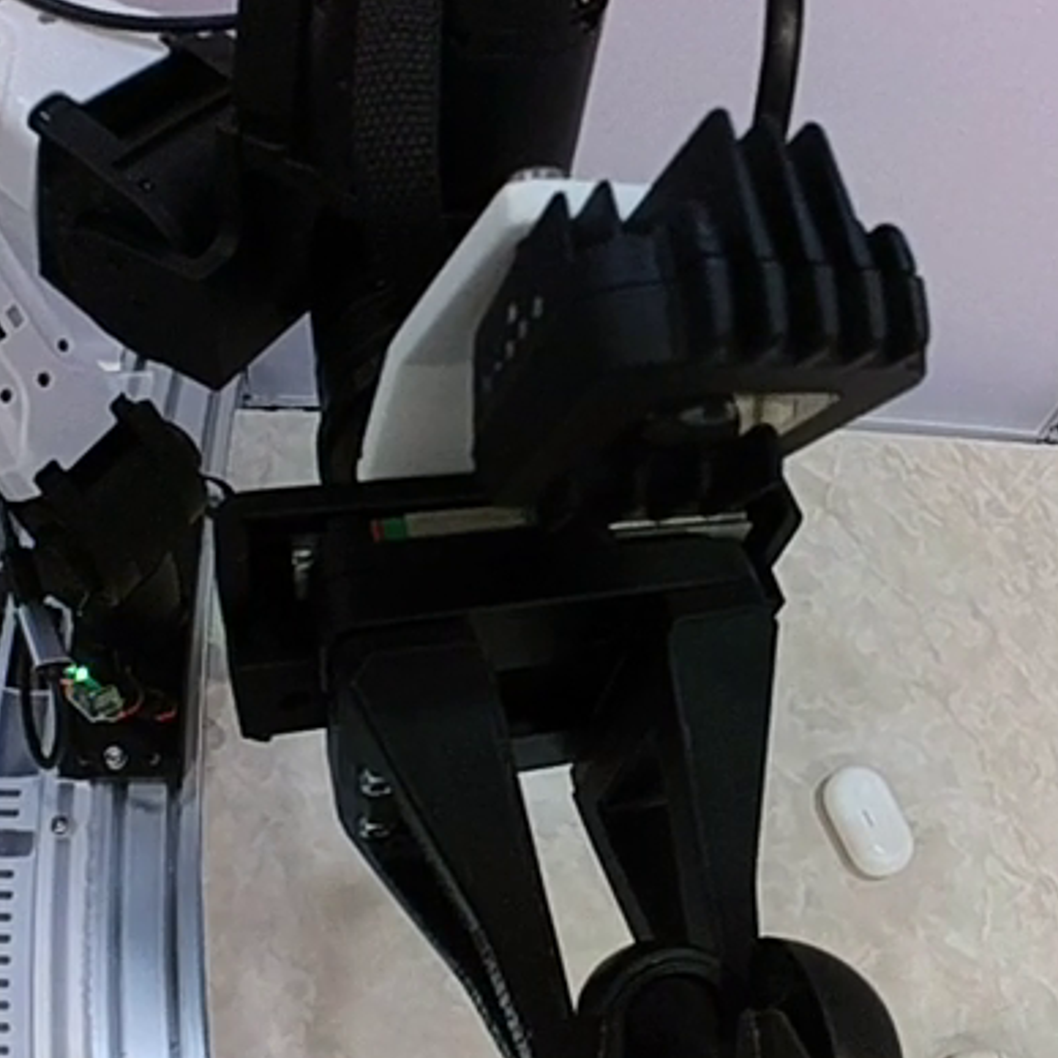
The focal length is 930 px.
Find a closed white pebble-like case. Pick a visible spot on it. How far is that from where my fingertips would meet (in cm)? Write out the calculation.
Where the fingertips would meet: at (677, 1050), depth ≈ 9.3 cm
Closed white pebble-like case: at (865, 822), depth ≈ 49.8 cm
Ahead = object depth - fingertip depth = 49.8 - 9.3 = 40.5 cm
Right of the fingertips ≈ 11.0 cm
Down from the fingertips ≈ 8.7 cm
Straight-line distance = √(ahead² + right² + down²) = √(40.5² + 11.0² + 8.7²) = 42.9 cm
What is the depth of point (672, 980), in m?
0.117
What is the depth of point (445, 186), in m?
0.160
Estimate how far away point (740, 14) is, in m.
0.461
